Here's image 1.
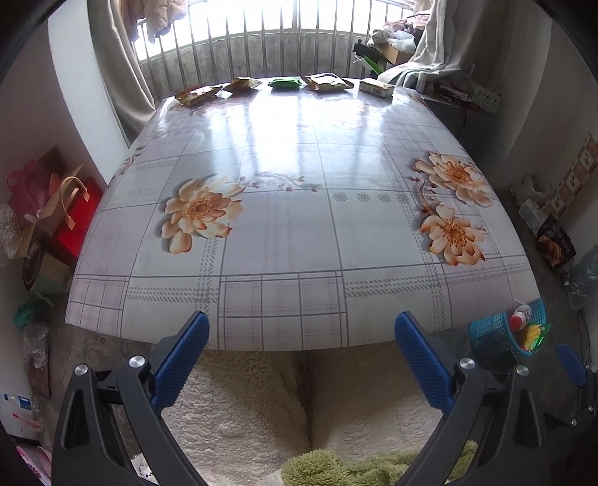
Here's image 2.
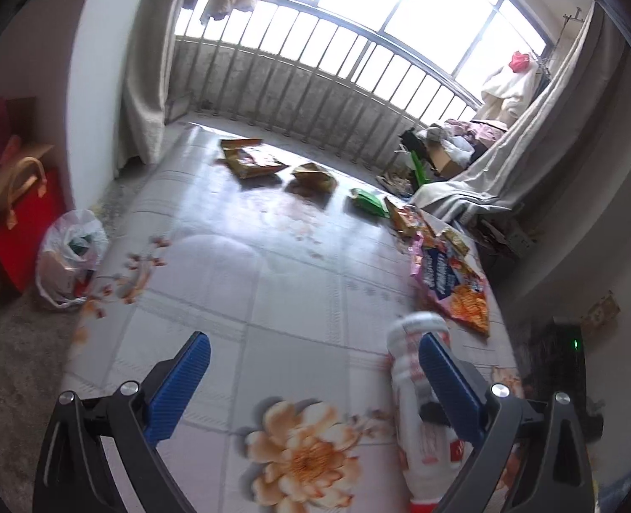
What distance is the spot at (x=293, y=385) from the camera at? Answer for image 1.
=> Around 215 mm
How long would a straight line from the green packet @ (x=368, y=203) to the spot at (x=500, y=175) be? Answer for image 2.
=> Around 921 mm
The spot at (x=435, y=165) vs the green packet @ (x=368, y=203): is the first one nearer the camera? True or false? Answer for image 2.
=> False
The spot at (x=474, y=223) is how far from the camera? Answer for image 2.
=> Around 959 mm
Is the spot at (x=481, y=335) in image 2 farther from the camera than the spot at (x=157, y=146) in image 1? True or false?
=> True
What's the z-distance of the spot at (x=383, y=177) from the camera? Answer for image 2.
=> Around 2008 mm
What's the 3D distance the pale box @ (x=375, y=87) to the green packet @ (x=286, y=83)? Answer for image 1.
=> Around 208 mm
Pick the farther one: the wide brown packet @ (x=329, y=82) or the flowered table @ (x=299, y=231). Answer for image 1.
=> The wide brown packet
